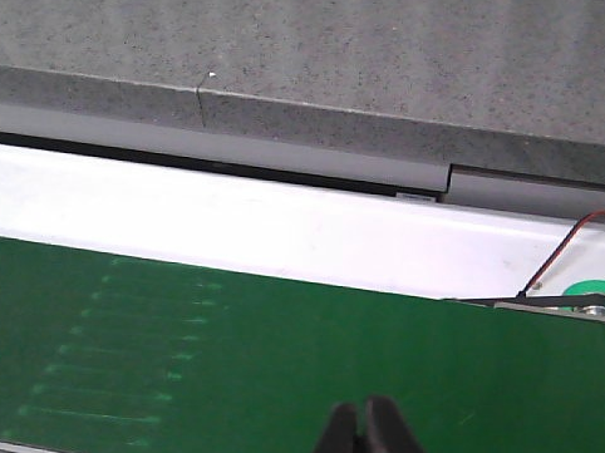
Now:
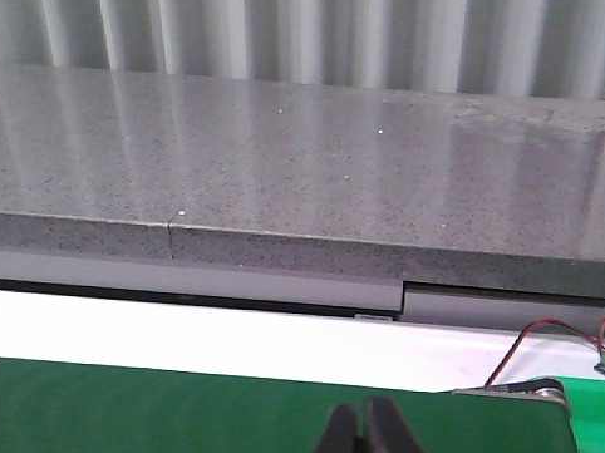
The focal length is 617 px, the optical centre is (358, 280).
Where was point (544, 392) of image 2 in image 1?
[592, 309]
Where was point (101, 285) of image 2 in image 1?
[131, 149]
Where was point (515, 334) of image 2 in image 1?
[567, 224]
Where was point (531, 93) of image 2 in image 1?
out of view
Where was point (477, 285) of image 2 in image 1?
[532, 172]
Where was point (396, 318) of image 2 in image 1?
[439, 198]
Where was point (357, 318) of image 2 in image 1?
[398, 197]
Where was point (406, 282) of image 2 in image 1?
[453, 165]
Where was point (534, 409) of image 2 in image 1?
[579, 329]
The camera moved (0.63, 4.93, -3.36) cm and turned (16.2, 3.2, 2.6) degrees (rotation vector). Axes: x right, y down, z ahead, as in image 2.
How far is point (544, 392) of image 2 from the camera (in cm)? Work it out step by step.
Match in image 1: (592, 309)
Lens distortion: small
Without the rotation = (592, 309) rotated by (-16.2, -3.2, -2.6) degrees = (569, 478)
Parallax in y = 478 - 392 = 86 px
Pixels from centre = 478 - 280 = 198 px
Depth = (focal length * move down - pixels from centre * move ahead) / parallax = (617 * 4.93 - 198 * (-3.36)) / 86 = (3041.81 - (-665.28)) / 86 = 3707.09 / 86 = 43.1 cm
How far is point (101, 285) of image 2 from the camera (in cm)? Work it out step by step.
Match in image 1: (131, 149)
Lens distortion: small
Without the rotation = (131, 149) rotated by (-16.2, -3.2, -2.6) degrees = (93, 336)
Parallax in y = 336 - 285 = 51 px
Pixels from centre = 336 - 280 = 56 px
Depth = (focal length * move down - pixels from centre * move ahead) / parallax = (617 * 4.93 - 56 * (-3.36)) / 51 = (3041.81 - (-188.16)) / 51 = 3229.97 / 51 = 63.3 cm
